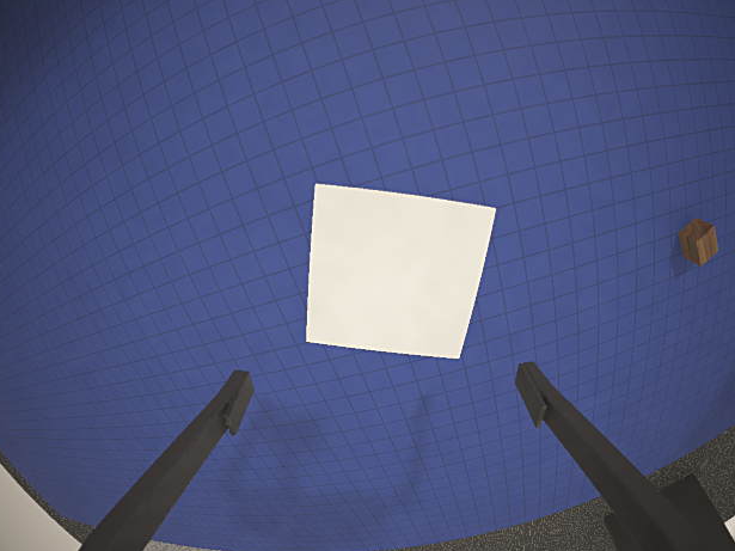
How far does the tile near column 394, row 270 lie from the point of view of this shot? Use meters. 0.218m.
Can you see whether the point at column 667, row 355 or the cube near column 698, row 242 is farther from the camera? The point at column 667, row 355.
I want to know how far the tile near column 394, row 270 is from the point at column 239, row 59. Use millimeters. 158mm.
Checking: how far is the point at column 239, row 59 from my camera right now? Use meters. 0.175m.
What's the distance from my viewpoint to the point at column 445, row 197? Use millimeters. 202mm.
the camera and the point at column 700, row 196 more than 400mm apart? No.
